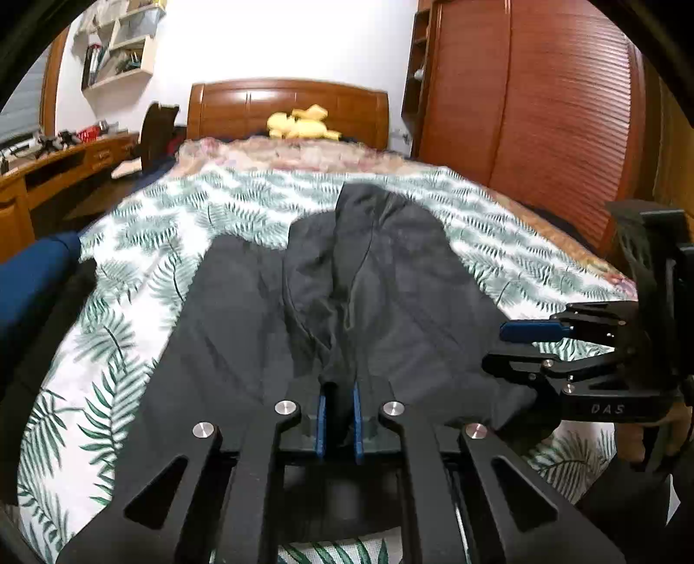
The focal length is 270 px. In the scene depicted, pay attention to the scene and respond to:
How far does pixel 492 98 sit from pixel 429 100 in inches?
22.13

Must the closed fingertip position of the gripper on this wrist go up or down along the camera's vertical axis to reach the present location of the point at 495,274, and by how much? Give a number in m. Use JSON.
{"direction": "up", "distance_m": 0.067}

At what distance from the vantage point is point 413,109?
5.105 ft

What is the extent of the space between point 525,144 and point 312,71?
145.6cm

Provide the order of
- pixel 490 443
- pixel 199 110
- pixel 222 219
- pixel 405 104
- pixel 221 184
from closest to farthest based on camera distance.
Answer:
pixel 490 443 → pixel 222 219 → pixel 221 184 → pixel 199 110 → pixel 405 104

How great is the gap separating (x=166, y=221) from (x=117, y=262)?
0.523 feet

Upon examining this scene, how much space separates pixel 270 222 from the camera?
452mm

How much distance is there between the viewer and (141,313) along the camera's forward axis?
22.5 cm

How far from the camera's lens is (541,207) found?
798 millimetres

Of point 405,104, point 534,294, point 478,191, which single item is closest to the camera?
point 534,294

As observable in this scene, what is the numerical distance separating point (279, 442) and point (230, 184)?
0.729 meters

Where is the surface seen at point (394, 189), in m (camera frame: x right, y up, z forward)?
(0.154, 0.312, 0.757)

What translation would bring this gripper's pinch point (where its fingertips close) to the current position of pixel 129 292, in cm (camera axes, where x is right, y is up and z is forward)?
(-25.0, 3.7, 11.5)

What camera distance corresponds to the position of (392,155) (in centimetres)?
145.9

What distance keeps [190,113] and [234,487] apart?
1.969 metres

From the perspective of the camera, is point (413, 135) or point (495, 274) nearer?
point (495, 274)

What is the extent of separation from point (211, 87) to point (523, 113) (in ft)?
5.863

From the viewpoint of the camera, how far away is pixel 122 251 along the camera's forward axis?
0.328 meters

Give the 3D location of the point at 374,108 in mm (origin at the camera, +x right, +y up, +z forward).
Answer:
(225, 1322, 1589)

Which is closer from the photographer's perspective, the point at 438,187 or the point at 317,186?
the point at 317,186

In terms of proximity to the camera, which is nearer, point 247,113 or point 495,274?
point 495,274

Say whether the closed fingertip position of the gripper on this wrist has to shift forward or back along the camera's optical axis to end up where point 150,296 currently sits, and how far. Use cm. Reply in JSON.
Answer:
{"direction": "forward", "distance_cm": 12.1}

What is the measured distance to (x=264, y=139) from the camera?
50.92 inches

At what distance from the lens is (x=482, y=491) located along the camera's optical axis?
0.046 meters

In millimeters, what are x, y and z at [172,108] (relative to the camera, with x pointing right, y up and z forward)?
(-861, 937, 919)

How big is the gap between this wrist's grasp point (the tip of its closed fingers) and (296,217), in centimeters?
41.1

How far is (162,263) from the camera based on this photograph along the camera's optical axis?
1.002ft
